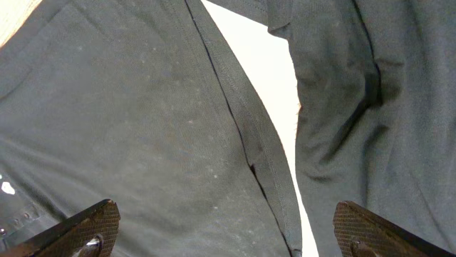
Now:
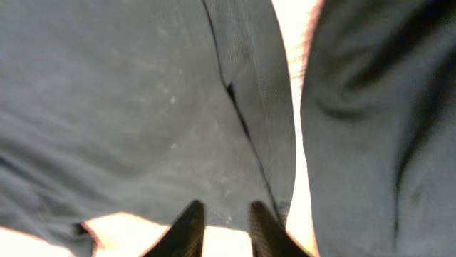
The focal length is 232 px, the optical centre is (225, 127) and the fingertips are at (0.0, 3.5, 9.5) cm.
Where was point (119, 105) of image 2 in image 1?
[178, 181]
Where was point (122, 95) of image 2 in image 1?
[182, 175]
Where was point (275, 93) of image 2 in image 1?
[279, 168]
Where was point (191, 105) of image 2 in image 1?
[228, 179]
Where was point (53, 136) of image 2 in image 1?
[125, 207]
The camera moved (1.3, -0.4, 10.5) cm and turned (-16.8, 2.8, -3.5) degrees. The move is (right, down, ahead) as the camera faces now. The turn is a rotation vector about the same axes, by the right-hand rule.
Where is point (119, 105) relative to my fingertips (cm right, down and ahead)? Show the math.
Same point in image 1: (178, 181)
Lens distortion: small
With the camera's turn undone = (178, 181) rotated by (16.8, -2.8, 3.5) degrees = (166, 109)
Disparity in x = 166 - 119 = 47 px
Pixels from centre = 166 - 225 = -59 px
Depth = (focal length * move right - pixels from centre * move ahead) / disparity = (232 * 1.3 - (-59) * 10.5) / 47 = (301.6 - (-619.5)) / 47 = 921.1 / 47 = 19.6 cm
Right of the camera ≈ -9.1 cm
Down from the camera ≈ -1.9 cm
Offset = (right, down, depth) - fingertips = (-9.1, -1.9, 19.6) - (0.0, 3.5, 9.5) = (-9.1, -5.4, 10.1) cm
If I closed now, would that point be between the fingertips? no
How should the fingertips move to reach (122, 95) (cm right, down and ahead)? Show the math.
Same point in image 1: (182, 175)
Lens distortion: small
With the camera's turn undone = (182, 175) rotated by (16.8, -2.8, 3.5) degrees = (170, 103)
Disparity in x = 170 - 122 = 48 px
Pixels from centre = 170 - 225 = -55 px
Depth = (focal length * move right - pixels from centre * move ahead) / disparity = (232 * 1.3 - (-55) * 10.5) / 48 = (301.6 - (-577.5)) / 48 = 879.1 / 48 = 18.3 cm
Right of the camera = (x - centre x) * depth / focal length = (122 - 225) * 18.3 / 232 = -8.1 cm
Down from the camera = (y - centre y) * depth / focal length = (95 - 127) * 18.3 / 232 = -2.5 cm
Offset = (right, down, depth) - fingertips = (-8.1, -2.5, 18.3) - (0.0, 3.5, 9.5) = (-8.1, -6.0, 8.8) cm
If I closed now, would that point be between the fingertips? no
